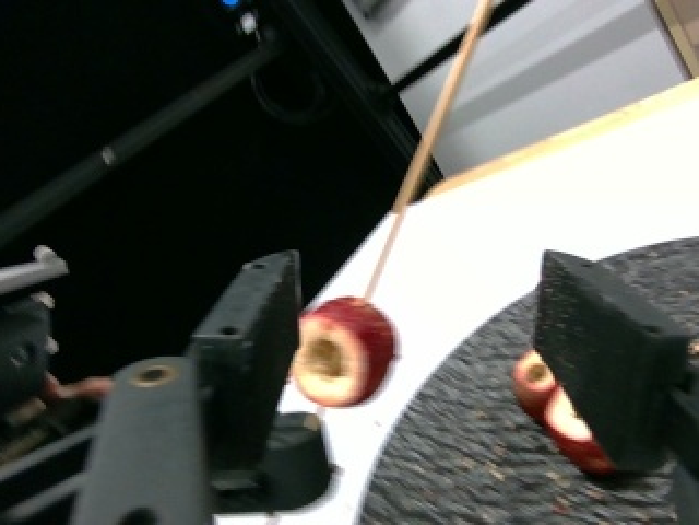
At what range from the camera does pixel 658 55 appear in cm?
122.1

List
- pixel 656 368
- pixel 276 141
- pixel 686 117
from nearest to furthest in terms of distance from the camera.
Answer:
pixel 656 368 → pixel 686 117 → pixel 276 141

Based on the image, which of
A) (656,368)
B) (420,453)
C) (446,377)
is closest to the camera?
(656,368)

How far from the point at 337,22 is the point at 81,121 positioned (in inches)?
31.83

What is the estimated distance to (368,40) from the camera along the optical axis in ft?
5.342

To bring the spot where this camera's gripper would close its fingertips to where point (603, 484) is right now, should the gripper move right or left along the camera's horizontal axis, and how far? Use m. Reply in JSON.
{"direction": "right", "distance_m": 0.069}

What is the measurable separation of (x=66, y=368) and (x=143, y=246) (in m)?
0.325

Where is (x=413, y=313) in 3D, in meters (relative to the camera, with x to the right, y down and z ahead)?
(0.052, 0.040, 0.373)

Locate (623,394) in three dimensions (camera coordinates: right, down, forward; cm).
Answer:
(4.2, 2.0, 7.0)

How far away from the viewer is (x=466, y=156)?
172.3 centimetres

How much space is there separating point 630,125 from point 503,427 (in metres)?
0.296

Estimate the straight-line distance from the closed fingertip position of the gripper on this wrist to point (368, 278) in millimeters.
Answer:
413

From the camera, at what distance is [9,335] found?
0.536 feet

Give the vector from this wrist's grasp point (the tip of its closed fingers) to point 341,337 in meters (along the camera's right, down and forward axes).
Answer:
(-0.018, 0.013, 0.011)

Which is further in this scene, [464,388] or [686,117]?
[686,117]

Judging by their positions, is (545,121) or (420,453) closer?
(420,453)

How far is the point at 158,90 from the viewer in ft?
4.218

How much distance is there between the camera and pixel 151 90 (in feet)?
4.187

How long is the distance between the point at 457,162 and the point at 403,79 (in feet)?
1.436

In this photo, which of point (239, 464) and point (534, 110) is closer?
point (239, 464)

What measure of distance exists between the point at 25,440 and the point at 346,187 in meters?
1.445

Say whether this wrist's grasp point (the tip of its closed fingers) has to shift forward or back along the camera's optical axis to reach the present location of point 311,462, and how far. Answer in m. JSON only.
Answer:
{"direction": "forward", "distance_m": 0.024}

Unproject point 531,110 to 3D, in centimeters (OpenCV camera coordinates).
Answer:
(59.0, -49.0, 149.1)

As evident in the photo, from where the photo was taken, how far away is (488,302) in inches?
12.16

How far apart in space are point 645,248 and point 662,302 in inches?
1.23

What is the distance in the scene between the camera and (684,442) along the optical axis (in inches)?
2.42

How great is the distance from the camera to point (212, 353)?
0.231 feet
